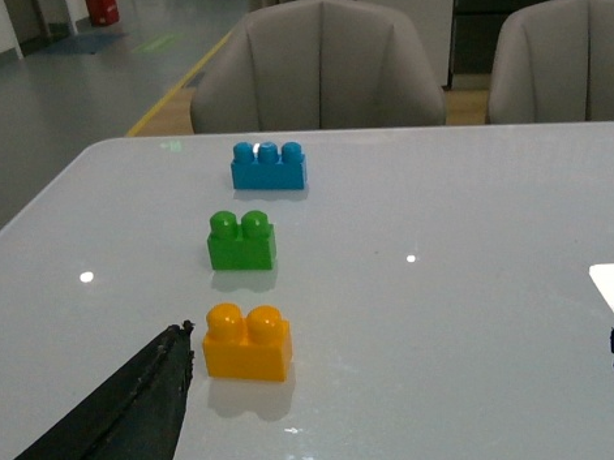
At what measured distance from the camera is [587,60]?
101.3 centimetres

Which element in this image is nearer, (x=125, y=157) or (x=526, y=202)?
(x=526, y=202)

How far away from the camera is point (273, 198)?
2.281 ft

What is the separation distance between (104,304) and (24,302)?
0.287 feet

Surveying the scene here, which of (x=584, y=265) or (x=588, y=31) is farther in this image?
(x=588, y=31)

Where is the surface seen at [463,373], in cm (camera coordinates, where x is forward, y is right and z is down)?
(42.3, 12.8, 11.7)

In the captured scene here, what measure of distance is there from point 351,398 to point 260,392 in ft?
0.24

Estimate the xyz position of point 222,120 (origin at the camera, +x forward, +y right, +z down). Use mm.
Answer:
(1020, -164, -214)

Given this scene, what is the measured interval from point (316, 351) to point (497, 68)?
0.76 m

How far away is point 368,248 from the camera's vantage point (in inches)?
22.93

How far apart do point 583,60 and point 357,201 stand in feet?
2.22

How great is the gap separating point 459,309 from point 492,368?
0.07m

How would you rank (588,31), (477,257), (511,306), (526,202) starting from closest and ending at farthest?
(511,306) → (477,257) → (526,202) → (588,31)

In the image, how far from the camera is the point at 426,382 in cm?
41.8

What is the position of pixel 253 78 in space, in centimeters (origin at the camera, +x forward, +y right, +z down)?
(106.1, -10.8, -31.0)

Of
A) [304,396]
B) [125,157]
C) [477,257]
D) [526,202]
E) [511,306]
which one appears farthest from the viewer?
[125,157]

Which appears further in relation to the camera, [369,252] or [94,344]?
[369,252]

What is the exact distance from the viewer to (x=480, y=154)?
2.567ft

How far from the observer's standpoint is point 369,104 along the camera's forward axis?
3.428ft

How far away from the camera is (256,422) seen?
397 mm

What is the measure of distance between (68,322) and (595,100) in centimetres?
103.4

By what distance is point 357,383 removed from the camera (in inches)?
16.59

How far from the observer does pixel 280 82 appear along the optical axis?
106.8 cm
